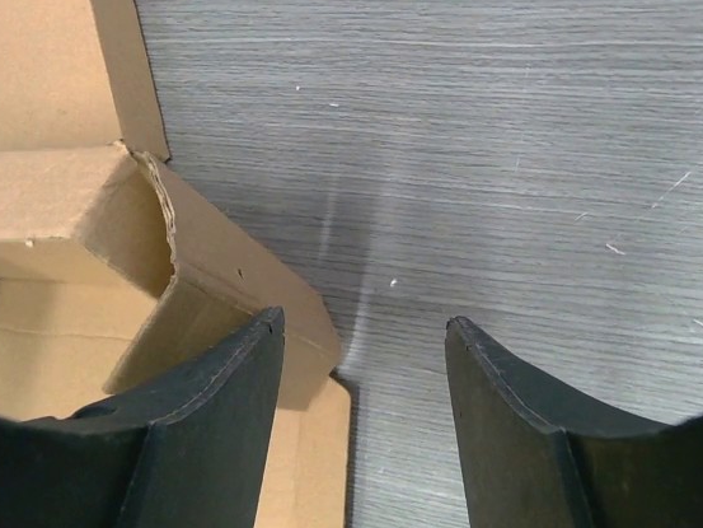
For point (514, 439) versus point (660, 180), closer to the camera is point (514, 439).
From where the picture was taken, point (577, 238) is about 20.7 cm away.
The camera is separated from point (331, 204) by 23.9 cm.
The range from the camera to point (593, 54) is 21.0 cm.
